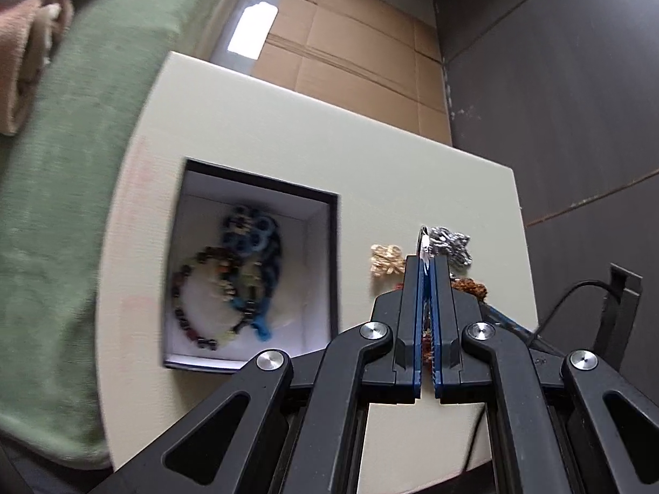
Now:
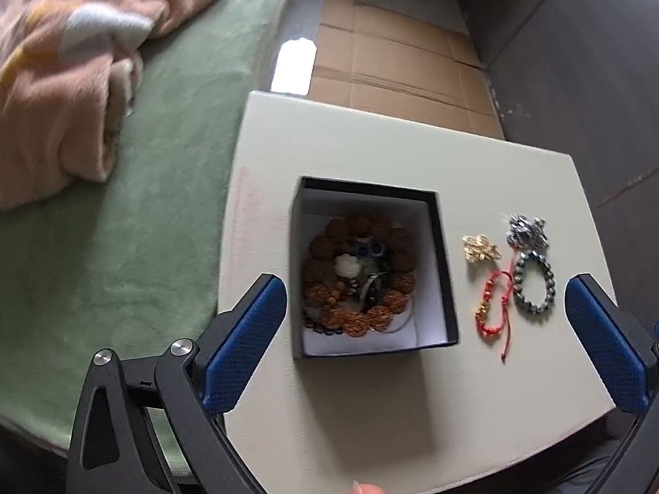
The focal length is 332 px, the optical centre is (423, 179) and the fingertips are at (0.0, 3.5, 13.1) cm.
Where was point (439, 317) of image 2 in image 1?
[324, 333]
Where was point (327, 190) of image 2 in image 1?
[214, 176]
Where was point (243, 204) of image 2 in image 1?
[135, 178]
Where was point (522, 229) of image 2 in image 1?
[442, 244]
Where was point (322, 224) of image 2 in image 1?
[215, 212]
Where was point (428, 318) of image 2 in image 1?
[314, 334]
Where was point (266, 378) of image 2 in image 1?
[141, 374]
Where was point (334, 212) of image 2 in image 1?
[226, 201]
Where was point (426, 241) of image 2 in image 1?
[321, 247]
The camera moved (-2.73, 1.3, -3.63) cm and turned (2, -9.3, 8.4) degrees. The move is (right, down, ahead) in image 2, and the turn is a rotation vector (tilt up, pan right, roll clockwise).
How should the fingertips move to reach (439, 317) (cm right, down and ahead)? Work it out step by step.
Match in image 1: (324, 333)
Lens distortion: too large to triangulate
Depth by eye ~ 22.2 cm
Right of the camera ~ 1.2 cm
Down from the camera ~ 9.8 cm
Offset = (right, down, depth) - fingertips = (1.2, 9.8, 22.2) - (0.0, 3.5, 13.1) = (1.2, 6.3, 9.1) cm
Between the fingers? no
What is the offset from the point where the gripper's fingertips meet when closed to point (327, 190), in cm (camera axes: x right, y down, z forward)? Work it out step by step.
Match in image 1: (214, 176)
Lens distortion: too large to triangulate
Depth by eye ~ 22.3 cm
Right of the camera ~ -6.7 cm
Down from the camera ~ 0.8 cm
Offset = (right, down, depth) - fingertips = (-6.7, 0.8, 22.3) - (0.0, 3.5, 13.1) = (-6.7, -2.7, 9.2) cm
Between the fingers? no
